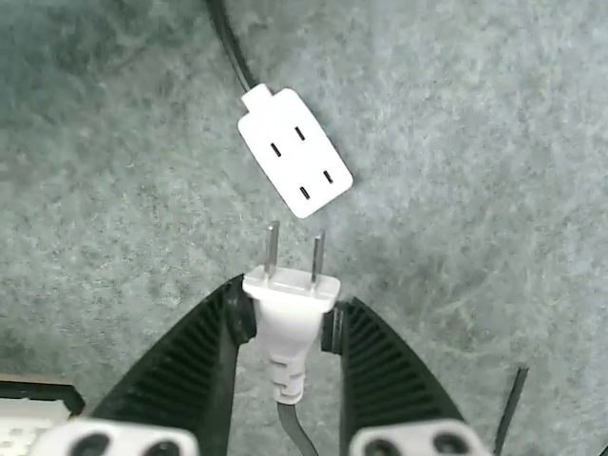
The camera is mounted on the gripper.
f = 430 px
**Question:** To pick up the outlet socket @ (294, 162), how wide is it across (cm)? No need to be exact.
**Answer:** 3 cm

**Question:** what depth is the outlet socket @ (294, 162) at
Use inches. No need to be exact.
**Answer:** 7 in

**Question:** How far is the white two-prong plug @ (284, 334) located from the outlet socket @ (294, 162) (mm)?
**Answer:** 79 mm

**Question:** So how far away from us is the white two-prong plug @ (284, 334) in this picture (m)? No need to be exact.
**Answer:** 0.12 m

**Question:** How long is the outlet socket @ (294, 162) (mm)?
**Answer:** 55 mm

